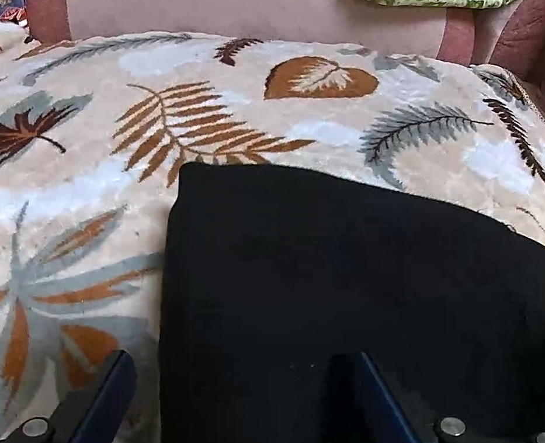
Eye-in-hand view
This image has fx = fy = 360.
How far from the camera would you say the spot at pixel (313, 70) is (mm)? 398 millimeters
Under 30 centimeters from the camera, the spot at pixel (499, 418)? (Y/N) Y
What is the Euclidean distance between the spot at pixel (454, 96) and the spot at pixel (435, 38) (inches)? 8 inches
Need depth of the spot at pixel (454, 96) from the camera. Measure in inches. 17 inches
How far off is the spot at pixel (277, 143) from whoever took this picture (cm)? 28 centimeters
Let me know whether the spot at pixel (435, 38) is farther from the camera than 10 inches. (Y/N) Y
